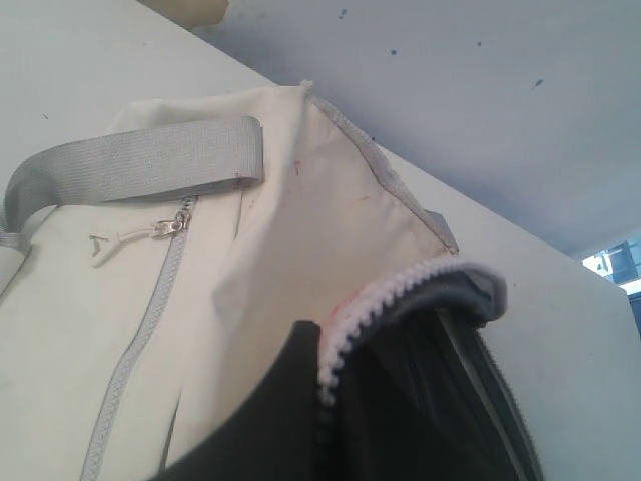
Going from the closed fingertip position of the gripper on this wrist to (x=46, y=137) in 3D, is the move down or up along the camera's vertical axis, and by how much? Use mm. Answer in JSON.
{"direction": "up", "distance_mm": 87}

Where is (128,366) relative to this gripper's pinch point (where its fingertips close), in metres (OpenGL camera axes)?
(-0.118, -0.059, -0.186)

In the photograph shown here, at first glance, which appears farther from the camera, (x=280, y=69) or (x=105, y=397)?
(x=280, y=69)

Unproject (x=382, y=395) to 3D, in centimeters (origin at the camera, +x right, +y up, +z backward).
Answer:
(1.1, -2.9, -8.3)

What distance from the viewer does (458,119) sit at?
604 mm

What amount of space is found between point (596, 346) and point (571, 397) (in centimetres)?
14.2

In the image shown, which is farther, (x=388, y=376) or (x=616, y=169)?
(x=616, y=169)

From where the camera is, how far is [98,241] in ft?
1.094

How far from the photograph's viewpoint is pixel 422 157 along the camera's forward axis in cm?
66.4

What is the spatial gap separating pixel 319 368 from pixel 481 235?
0.611 metres

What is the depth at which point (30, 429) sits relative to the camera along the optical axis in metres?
0.267

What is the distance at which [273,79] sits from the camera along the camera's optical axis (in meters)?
0.560

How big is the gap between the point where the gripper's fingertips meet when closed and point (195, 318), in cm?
22.8

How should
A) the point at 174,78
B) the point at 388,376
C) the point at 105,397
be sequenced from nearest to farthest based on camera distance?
the point at 388,376
the point at 105,397
the point at 174,78

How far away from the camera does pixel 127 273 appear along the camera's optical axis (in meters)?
0.334

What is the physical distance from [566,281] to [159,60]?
2.144 feet

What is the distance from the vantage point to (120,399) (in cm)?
29.5

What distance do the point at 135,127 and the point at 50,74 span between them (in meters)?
0.068

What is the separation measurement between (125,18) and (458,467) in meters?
0.466

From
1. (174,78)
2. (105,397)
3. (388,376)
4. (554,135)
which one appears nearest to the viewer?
(388,376)

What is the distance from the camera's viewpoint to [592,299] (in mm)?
791

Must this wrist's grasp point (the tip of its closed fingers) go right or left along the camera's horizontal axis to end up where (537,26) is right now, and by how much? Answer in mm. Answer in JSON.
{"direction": "right", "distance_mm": 215}

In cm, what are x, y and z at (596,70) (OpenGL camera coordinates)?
(29.9, 15.9, -53.6)

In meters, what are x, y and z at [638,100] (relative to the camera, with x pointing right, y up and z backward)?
(0.365, 0.134, -0.568)

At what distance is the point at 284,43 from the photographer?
1.710 feet

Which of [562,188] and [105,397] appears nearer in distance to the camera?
[105,397]

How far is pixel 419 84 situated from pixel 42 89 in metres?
0.377
